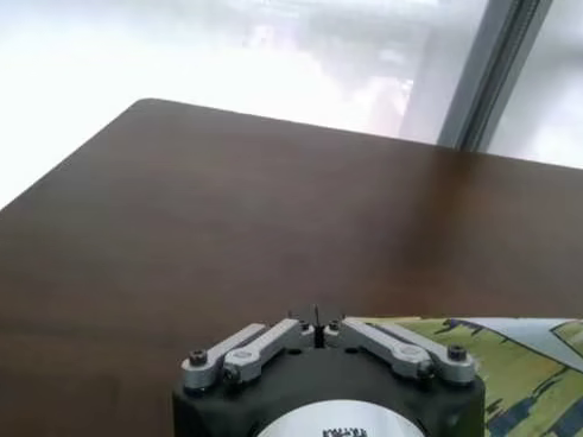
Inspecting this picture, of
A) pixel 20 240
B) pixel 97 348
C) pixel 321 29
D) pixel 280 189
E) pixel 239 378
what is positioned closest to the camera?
pixel 239 378

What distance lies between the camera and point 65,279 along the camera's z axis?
0.875ft

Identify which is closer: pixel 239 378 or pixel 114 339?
pixel 239 378

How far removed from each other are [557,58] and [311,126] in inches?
18.19

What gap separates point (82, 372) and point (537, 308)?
32.8 cm

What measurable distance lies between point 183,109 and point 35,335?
1.256 ft

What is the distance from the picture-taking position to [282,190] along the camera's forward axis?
1.327 ft

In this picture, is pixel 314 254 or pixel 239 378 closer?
pixel 239 378

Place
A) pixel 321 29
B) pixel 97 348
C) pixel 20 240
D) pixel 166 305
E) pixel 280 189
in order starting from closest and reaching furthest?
pixel 97 348
pixel 166 305
pixel 20 240
pixel 280 189
pixel 321 29

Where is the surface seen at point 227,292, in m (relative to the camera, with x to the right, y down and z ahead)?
(-0.045, 0.053, 0.279)

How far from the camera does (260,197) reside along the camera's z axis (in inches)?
15.30

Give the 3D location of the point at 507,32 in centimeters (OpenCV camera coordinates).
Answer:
(35.3, -30.3, 62.5)

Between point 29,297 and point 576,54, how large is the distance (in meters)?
0.830

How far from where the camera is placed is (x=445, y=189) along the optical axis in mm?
452

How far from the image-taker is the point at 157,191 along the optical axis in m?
0.372

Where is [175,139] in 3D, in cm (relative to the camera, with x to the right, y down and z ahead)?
(-13.8, -9.3, 46.6)

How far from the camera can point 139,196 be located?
363 millimetres

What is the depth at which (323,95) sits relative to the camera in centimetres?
70.5

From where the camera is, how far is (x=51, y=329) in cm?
23.3

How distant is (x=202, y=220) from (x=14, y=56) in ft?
1.998

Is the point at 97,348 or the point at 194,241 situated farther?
the point at 194,241

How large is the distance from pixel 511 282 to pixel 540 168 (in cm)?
29.5

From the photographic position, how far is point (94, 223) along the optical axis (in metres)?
0.321
